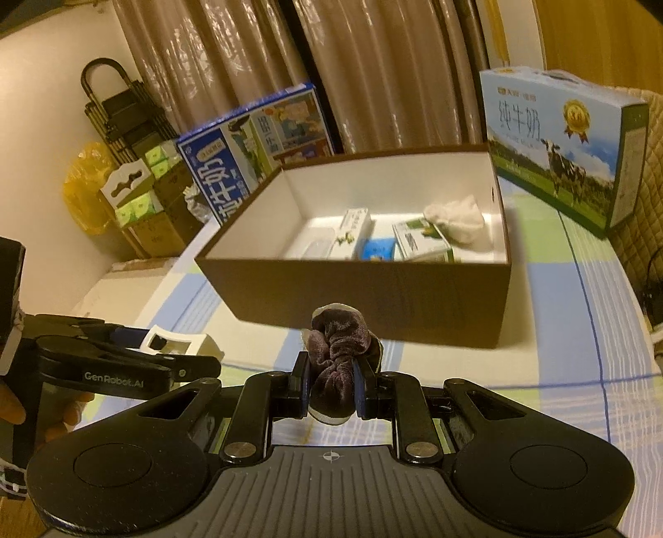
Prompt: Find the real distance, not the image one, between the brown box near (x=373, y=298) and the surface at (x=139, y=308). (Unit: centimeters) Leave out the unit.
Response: 112.4

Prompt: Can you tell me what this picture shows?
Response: A black robotic gripper holds a dark, bunched-up piece of fabric over a checked tablecloth, in front of an open box with a few small items inside.

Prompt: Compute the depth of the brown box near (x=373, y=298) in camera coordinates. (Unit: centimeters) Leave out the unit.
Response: 28.6

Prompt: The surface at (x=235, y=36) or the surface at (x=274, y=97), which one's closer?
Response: surface at (x=274, y=97)

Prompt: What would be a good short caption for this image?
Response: A gripper holding a dark fabric bundle near an open box on a plaid tablecloth.

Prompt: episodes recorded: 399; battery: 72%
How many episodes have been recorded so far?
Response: 399 episodes

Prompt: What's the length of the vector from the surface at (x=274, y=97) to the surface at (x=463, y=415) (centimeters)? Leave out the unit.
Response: 58.2

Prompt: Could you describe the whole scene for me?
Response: A black gripper pinches a dark fabric bundle in front of an open brown box with a white interior, which holds a few small packages and a crumpled white item. The box sits on a plaid tablecloth between two printed cartons, one of them showing a cow on grass. Shiny brown curtains hang behind the table, and a yellow plastic bag and a folded black frame are by the wall on the left.

